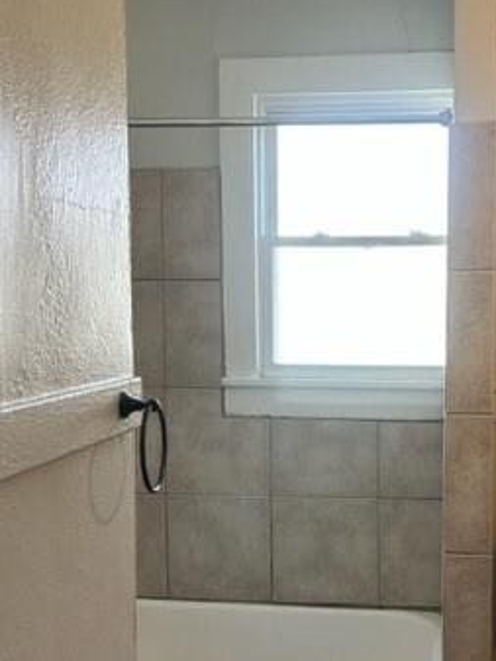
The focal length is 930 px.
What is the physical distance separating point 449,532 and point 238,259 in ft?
4.12

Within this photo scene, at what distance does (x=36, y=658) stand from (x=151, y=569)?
218 centimetres

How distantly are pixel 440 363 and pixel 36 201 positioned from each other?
2.12m

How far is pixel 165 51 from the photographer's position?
3380mm

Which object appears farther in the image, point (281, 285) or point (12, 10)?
point (281, 285)

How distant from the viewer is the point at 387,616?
3180 mm

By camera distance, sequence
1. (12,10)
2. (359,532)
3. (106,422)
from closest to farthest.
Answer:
(12,10) < (106,422) < (359,532)

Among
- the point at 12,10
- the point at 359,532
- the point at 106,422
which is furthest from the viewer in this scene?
the point at 359,532

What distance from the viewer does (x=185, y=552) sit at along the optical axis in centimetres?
340

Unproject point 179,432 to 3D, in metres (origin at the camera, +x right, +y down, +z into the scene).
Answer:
(-0.25, 0.37, 3.39)

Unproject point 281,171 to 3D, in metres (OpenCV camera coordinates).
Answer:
(0.12, -0.55, 3.32)

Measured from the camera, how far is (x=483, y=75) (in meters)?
2.51

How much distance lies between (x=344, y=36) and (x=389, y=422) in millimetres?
1335

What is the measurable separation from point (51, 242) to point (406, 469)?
2.09 metres

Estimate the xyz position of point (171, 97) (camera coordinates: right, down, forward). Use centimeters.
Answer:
(-26, -81, 338)

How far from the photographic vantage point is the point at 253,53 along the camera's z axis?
332cm

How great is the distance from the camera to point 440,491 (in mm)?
3180

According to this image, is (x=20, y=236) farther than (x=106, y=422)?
No

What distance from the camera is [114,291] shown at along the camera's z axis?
1.63m

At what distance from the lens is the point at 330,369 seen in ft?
10.8

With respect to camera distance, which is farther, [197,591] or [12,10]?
[197,591]

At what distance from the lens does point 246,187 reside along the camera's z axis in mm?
3294

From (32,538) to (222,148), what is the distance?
2209 millimetres
